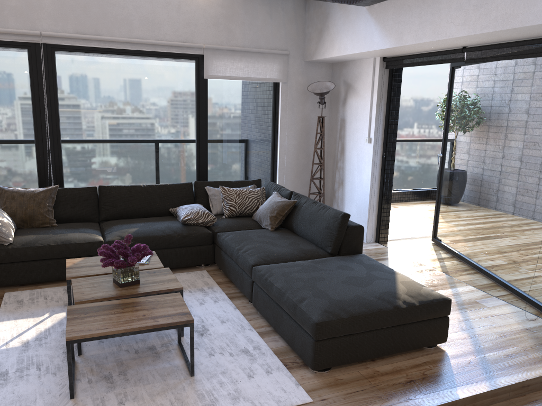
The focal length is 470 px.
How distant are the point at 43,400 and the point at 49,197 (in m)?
2.39

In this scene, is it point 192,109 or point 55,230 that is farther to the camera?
point 192,109

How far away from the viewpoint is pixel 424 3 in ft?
12.3

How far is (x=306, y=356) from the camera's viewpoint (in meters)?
2.75

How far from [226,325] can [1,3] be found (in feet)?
12.1

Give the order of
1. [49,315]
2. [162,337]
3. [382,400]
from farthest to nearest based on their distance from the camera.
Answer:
[49,315] > [162,337] > [382,400]

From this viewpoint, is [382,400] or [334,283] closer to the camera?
[382,400]

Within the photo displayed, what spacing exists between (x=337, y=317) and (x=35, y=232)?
2819 mm

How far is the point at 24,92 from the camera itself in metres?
4.68

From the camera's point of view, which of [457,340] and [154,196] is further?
[154,196]

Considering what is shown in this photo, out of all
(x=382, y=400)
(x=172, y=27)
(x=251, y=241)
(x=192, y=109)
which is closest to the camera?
(x=382, y=400)

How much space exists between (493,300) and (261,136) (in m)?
3.19

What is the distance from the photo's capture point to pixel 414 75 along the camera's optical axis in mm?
40674

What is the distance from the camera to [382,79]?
503cm

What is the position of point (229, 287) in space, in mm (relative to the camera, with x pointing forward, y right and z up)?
(3974, -352, -658)

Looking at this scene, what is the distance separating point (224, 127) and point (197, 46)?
0.96m

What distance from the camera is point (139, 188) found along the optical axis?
15.7 feet

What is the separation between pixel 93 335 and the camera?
94.4 inches

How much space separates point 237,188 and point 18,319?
2368 mm

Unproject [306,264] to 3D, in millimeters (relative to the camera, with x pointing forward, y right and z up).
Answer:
(3516, 264, -404)

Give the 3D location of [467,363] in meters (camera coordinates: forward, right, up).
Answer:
(2.89, 1.21, -0.95)

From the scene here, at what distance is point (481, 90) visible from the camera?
4.61m

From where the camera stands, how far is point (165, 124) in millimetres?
5290
